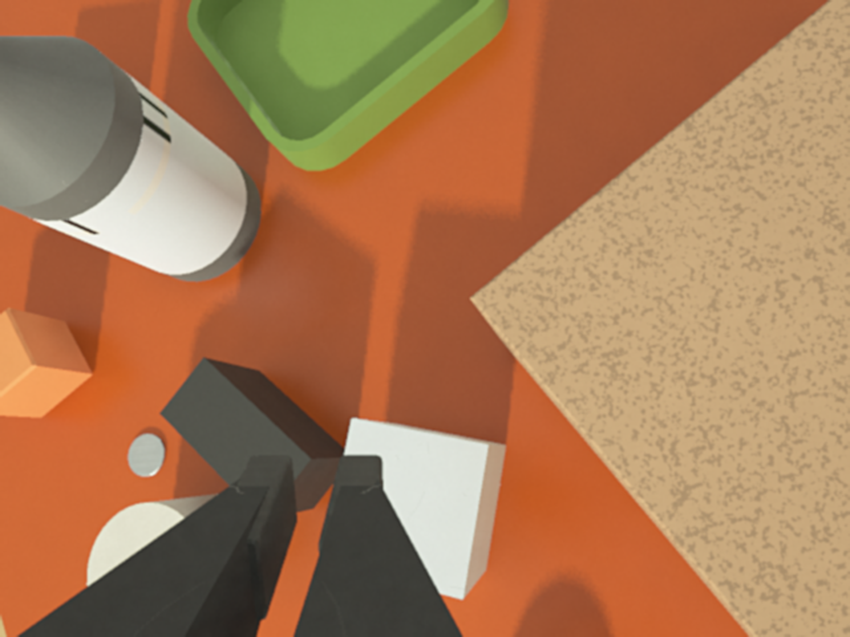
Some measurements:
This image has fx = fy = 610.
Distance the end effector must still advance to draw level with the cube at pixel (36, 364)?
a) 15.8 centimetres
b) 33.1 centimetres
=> a
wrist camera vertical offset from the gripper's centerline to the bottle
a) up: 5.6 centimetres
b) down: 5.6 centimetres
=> a
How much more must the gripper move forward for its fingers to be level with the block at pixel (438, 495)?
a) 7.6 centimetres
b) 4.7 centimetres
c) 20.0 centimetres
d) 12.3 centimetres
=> a
